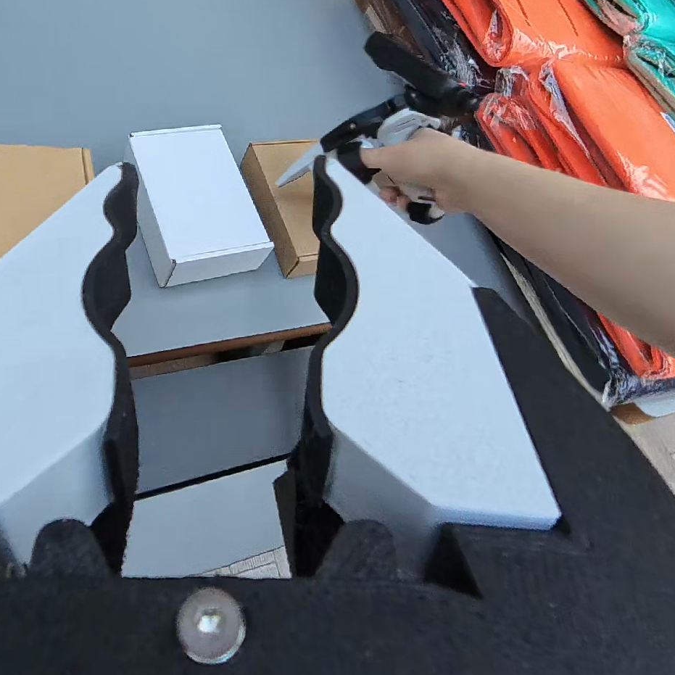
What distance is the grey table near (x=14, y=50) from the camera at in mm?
568 millimetres.

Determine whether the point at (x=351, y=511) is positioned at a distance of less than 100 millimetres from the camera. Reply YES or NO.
YES.

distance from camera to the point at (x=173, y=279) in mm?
540 millimetres.

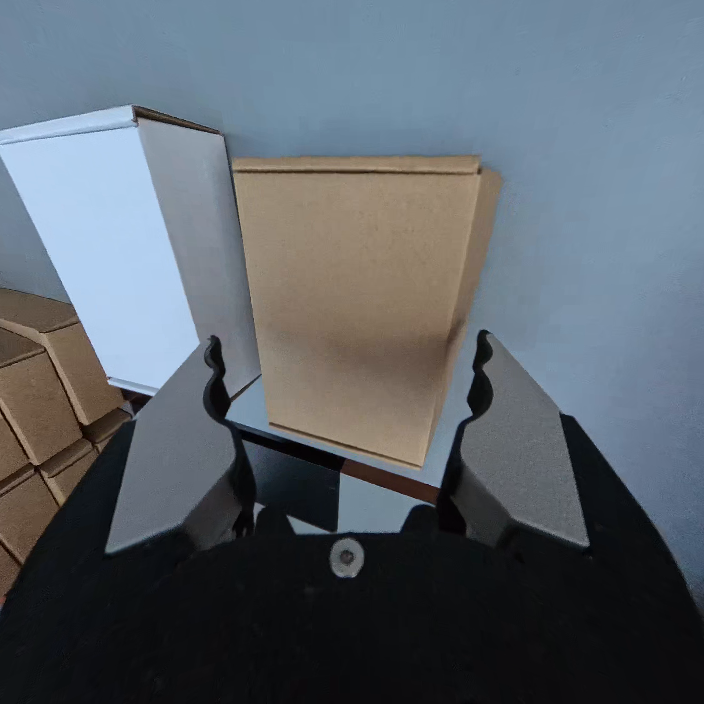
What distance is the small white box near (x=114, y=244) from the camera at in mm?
160 millimetres.

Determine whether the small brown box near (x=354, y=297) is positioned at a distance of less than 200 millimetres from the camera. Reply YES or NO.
YES.

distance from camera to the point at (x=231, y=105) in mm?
157 millimetres.

